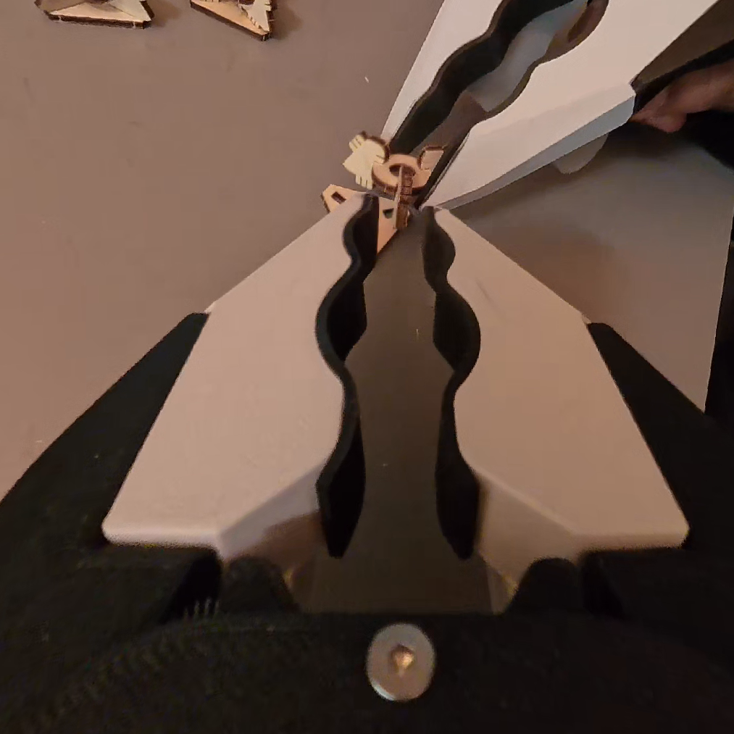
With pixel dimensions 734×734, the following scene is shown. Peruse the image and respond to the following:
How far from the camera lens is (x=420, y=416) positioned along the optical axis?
6.81 inches

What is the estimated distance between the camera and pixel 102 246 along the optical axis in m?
0.159

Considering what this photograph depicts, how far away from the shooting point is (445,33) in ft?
0.508

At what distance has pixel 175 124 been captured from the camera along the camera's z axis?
6.93 inches

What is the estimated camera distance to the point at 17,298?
0.492ft

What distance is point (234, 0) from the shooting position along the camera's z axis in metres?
0.184

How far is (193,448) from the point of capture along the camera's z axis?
0.257 feet

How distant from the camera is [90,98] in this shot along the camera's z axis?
17.0 cm

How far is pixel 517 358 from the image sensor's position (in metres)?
0.087
